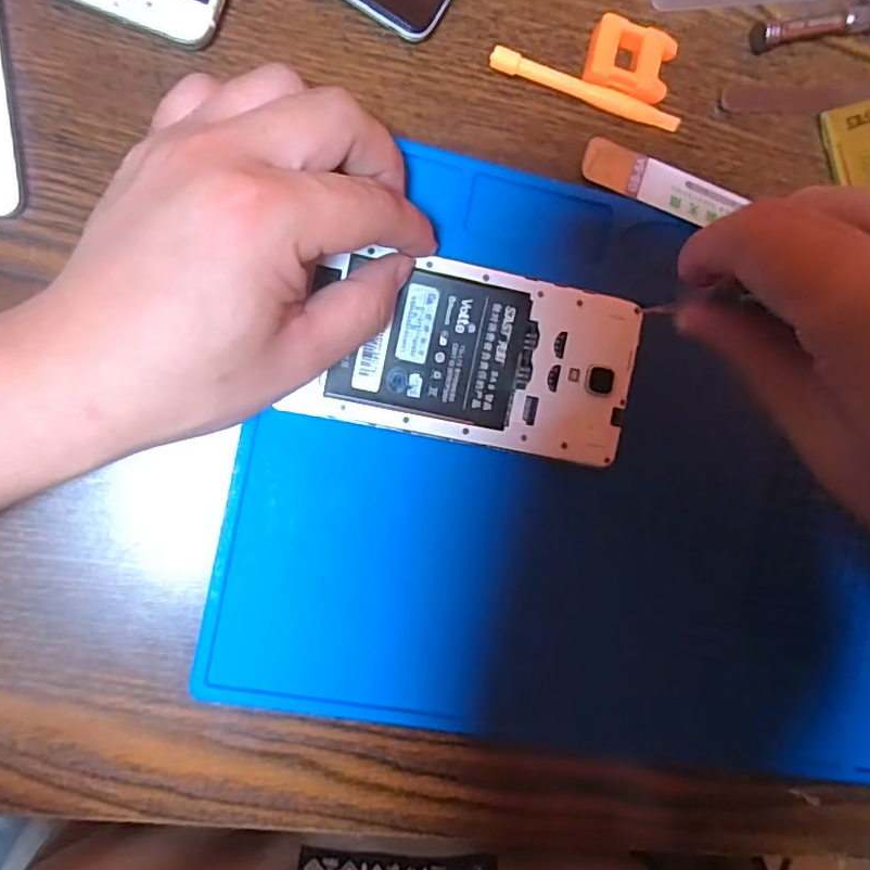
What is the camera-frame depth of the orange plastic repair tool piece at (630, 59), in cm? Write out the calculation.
Opposite edges: (585, 59), (667, 88)
True span across the line of sight ≈ 3.6 cm
Apparent span = sqrt((667 - 585)^2 + (88 - 59)^2) = 87 px
Focal length ≈ 620 px
Depth = focal length * true span / apparent span = 620 * 3.6 / 87 = 25.7 cm
